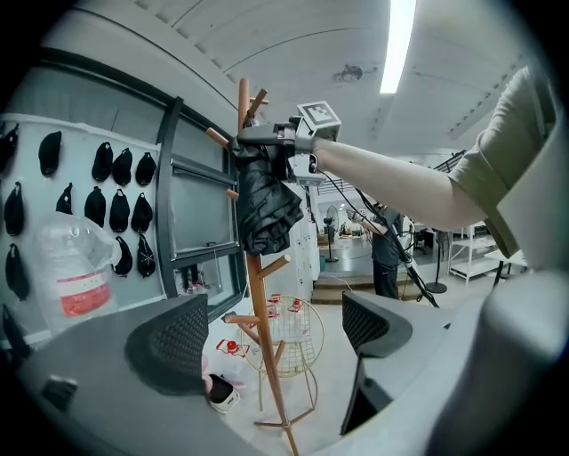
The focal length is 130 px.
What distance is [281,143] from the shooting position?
0.224m

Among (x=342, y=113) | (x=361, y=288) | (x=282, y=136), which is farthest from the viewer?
(x=361, y=288)

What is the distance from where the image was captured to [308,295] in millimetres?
1863

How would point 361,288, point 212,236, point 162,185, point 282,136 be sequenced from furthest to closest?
point 361,288 > point 212,236 > point 162,185 > point 282,136

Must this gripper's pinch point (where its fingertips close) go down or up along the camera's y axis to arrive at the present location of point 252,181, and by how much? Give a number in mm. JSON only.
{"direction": "up", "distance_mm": 136}

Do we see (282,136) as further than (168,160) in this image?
No

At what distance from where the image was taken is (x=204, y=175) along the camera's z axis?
3.883 ft

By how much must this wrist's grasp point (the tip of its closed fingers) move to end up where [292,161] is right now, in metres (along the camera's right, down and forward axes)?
(0.009, -0.175, 0.116)

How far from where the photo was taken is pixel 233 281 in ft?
5.780

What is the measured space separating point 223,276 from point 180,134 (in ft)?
5.667

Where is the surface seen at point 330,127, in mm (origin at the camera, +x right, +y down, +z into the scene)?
(85, -183, 202)

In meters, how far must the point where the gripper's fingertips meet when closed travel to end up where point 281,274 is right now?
1.447

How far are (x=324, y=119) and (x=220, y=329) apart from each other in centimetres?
152.0

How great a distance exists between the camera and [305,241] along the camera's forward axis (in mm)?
1831

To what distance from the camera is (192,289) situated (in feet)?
3.772

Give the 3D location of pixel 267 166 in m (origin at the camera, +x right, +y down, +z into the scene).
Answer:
(-0.030, -0.116, 0.237)

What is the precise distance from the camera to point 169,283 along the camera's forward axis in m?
0.766

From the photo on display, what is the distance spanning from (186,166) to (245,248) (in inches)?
48.33

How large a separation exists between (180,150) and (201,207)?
0.627 meters

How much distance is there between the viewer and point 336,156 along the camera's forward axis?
21.7cm

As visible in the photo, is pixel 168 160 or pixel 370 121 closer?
pixel 168 160

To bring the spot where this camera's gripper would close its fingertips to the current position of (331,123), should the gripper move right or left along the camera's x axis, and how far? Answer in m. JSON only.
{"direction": "right", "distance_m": 0.077}

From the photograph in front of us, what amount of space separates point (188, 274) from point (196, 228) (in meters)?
0.475

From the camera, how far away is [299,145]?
20.9cm

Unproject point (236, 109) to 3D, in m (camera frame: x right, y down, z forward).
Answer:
(-0.541, -1.372, 1.181)

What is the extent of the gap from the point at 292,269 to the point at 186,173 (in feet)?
4.727

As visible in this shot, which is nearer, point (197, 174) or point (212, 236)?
point (197, 174)
